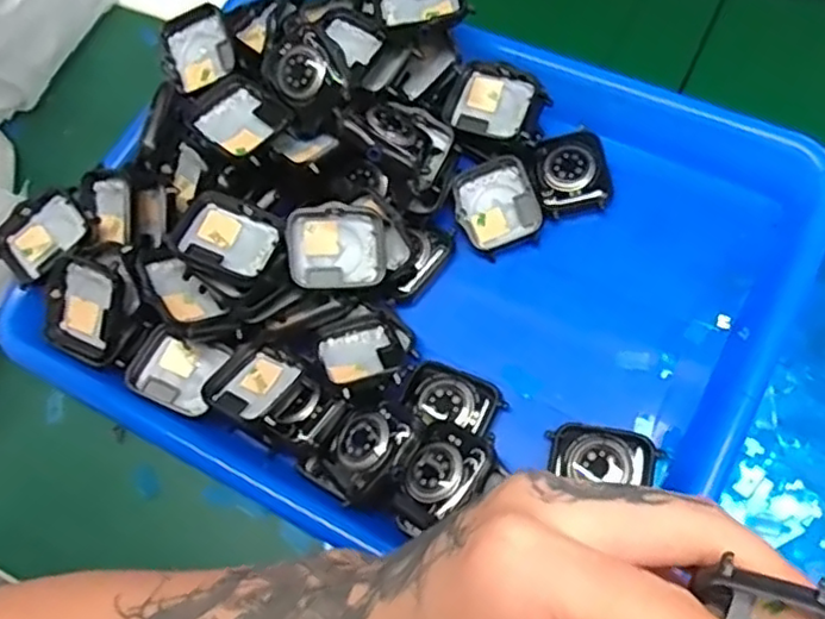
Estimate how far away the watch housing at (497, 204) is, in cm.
35.3
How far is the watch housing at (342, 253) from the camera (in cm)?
33.1
